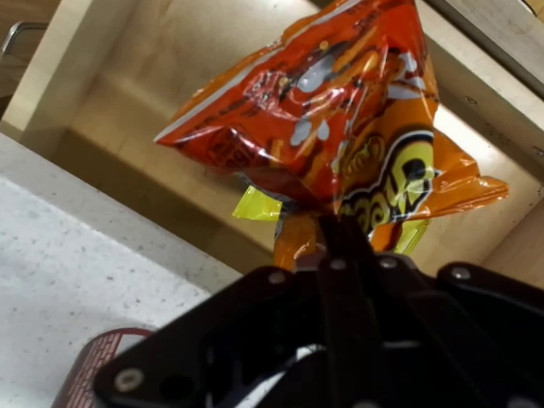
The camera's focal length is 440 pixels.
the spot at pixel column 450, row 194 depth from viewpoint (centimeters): 17.0
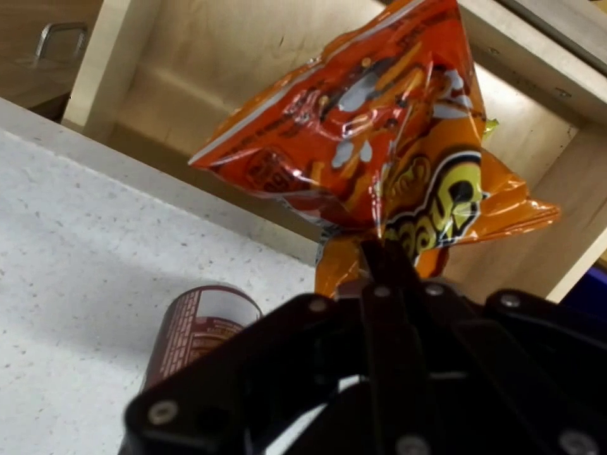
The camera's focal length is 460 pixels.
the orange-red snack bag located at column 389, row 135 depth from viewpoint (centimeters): 15.8
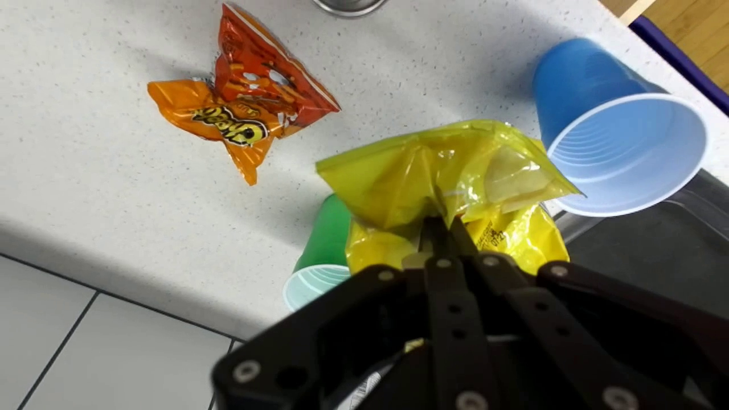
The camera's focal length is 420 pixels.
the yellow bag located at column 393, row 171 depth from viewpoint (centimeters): 16.3
